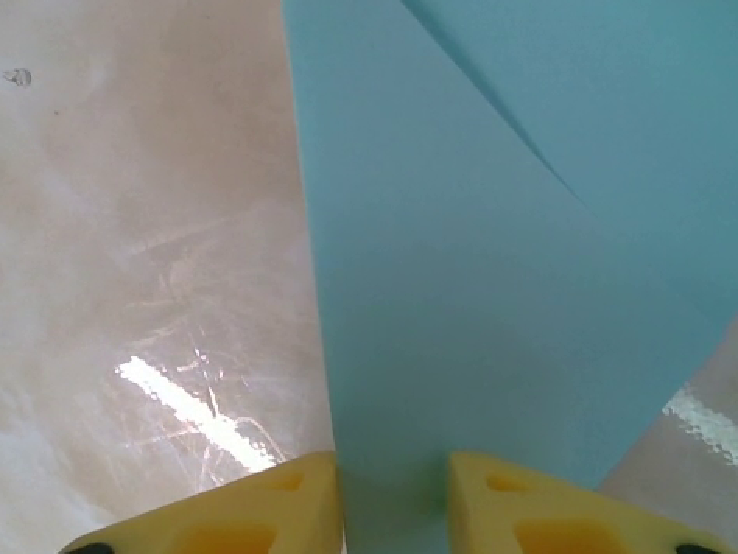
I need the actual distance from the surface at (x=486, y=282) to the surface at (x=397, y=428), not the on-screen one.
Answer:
Estimated: 29 mm.
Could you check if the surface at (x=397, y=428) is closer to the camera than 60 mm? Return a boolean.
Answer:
False
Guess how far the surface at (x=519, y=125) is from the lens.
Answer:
Its depth is about 101 mm.
